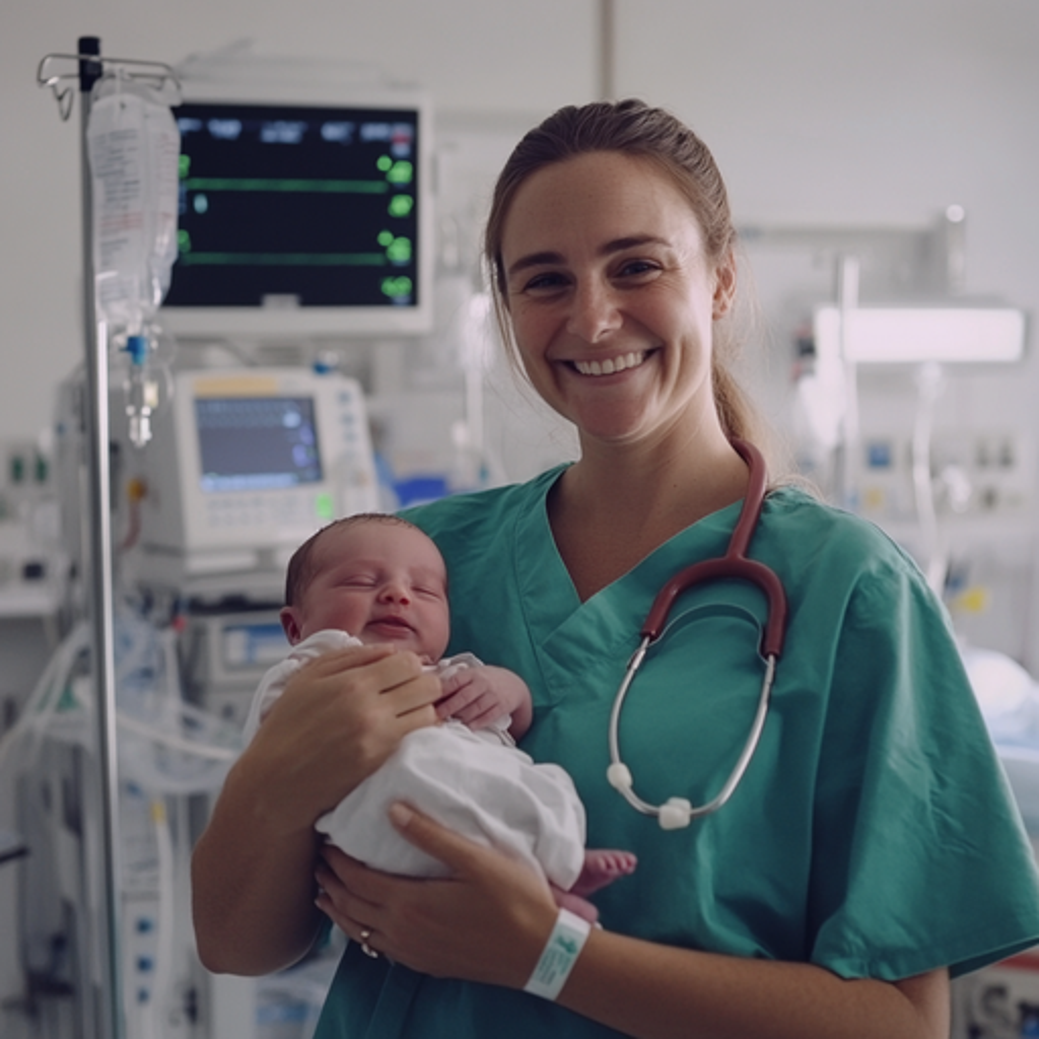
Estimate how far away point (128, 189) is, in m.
1.852
